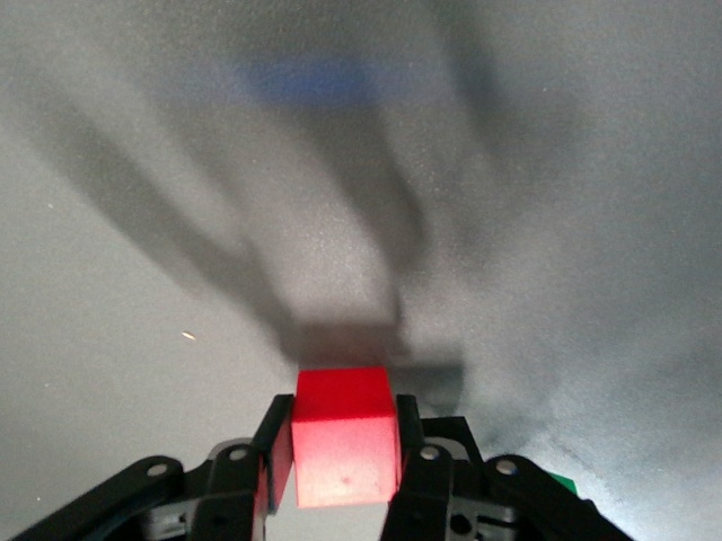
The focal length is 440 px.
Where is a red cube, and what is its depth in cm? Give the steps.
Pixel: (344, 428)
Edge pixels: (340, 369), (350, 503)
Size in the image = √((350 − 340)² + (503 − 369)²) = 134 px
Real size ≈ 4.5 cm
Distance = focal length × real size / size in the image = 440 × 4.5 / 134 = 14.8 cm
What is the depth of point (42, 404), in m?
0.174
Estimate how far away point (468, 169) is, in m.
0.121
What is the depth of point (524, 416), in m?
0.190
